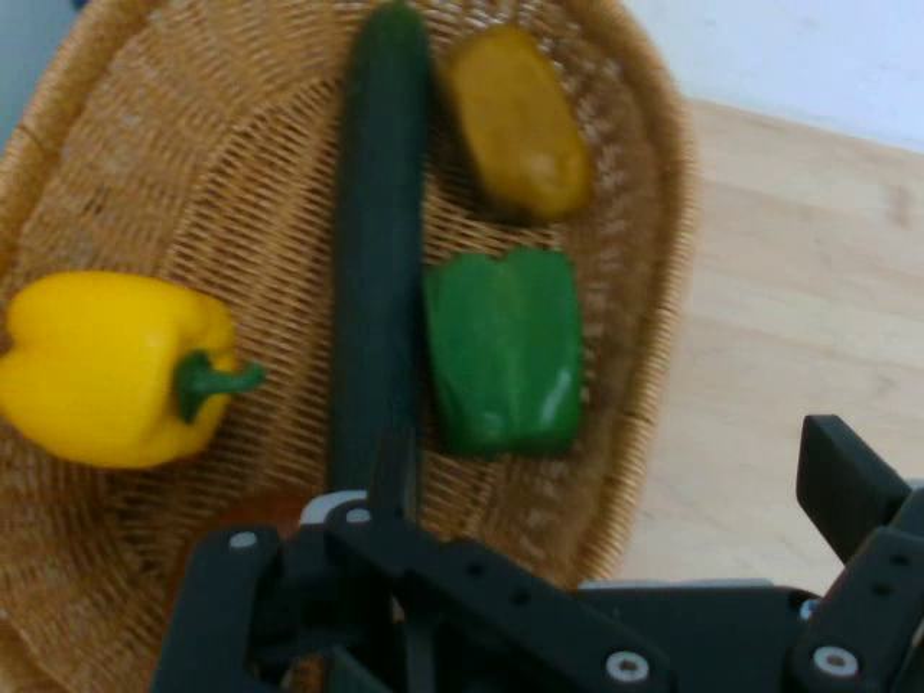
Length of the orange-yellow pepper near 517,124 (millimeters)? 91
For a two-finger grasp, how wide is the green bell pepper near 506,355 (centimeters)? 6.0
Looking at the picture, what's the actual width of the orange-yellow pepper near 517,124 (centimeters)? 4.9
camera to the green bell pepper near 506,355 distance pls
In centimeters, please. 33.4
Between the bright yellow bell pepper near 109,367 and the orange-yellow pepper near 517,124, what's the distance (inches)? 7.7
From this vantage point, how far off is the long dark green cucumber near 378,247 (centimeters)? 36.5
